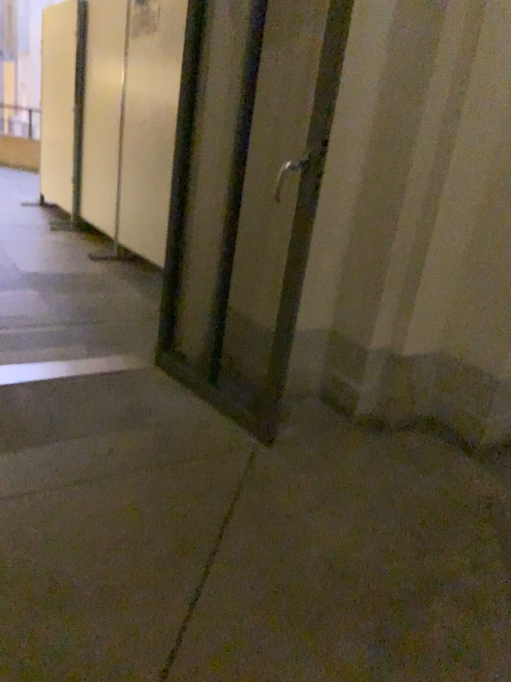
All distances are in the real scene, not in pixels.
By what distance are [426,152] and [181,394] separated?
137 cm

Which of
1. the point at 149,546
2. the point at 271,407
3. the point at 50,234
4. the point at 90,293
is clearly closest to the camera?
the point at 149,546

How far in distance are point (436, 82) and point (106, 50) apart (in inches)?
133

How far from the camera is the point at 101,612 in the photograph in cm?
133

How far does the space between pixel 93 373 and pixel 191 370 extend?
44 centimetres

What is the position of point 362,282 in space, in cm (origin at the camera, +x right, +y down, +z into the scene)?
(45, -21, 238)

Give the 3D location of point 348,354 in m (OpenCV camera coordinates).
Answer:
(0.40, 0.09, 2.45)

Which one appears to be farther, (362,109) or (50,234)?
(50,234)

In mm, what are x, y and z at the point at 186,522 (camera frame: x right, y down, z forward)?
(-200, 553, 1676)

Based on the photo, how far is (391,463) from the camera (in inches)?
84.6

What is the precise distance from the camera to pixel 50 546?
4.96ft

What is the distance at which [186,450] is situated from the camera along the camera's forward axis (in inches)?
80.6

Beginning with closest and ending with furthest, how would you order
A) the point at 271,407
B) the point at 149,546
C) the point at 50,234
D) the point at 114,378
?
1. the point at 149,546
2. the point at 271,407
3. the point at 114,378
4. the point at 50,234

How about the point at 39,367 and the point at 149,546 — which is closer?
the point at 149,546

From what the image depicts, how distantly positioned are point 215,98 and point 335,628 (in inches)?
81.9

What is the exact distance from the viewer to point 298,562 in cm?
158

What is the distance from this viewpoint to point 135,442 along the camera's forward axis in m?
2.05

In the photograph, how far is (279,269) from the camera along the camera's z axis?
7.62 feet

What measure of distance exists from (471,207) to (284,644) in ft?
5.55

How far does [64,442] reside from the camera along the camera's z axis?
1.99 m

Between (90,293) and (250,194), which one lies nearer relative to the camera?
(250,194)

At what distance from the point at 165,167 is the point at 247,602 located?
3.04 metres

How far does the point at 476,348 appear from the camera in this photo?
2307 mm
